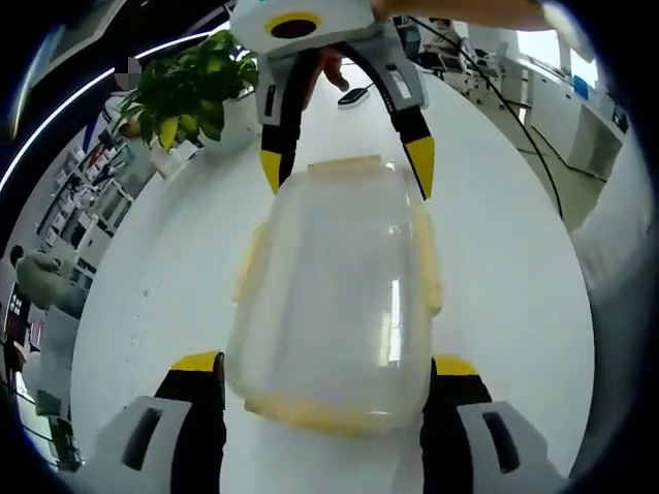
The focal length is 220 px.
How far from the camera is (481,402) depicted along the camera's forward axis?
5.1 cm

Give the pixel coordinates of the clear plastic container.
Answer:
[336,299]

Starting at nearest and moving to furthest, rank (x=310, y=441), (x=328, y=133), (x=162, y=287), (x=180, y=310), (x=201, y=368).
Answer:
(x=201, y=368)
(x=310, y=441)
(x=180, y=310)
(x=162, y=287)
(x=328, y=133)

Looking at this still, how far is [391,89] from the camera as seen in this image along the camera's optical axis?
10.9 cm

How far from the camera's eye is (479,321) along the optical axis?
13.6 cm

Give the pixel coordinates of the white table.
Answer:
(515, 288)

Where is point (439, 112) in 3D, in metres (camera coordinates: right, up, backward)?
(0.214, 0.264, -0.326)

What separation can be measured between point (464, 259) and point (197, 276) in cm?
30.6

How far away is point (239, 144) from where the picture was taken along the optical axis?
427 mm

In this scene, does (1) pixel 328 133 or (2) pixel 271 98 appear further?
(1) pixel 328 133

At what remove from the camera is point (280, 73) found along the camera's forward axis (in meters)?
0.119

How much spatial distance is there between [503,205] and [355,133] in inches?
10.06

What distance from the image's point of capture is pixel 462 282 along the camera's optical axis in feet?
0.522

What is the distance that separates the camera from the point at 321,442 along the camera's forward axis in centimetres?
11.6

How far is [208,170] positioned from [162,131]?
0.179 meters

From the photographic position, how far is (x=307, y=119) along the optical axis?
0.431 m

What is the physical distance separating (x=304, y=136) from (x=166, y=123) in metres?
0.270

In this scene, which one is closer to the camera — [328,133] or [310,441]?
[310,441]

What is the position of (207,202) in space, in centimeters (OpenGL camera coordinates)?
(-22.2, 8.4, -34.8)

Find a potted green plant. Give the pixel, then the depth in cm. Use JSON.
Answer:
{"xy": [191, 92], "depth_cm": 26.3}
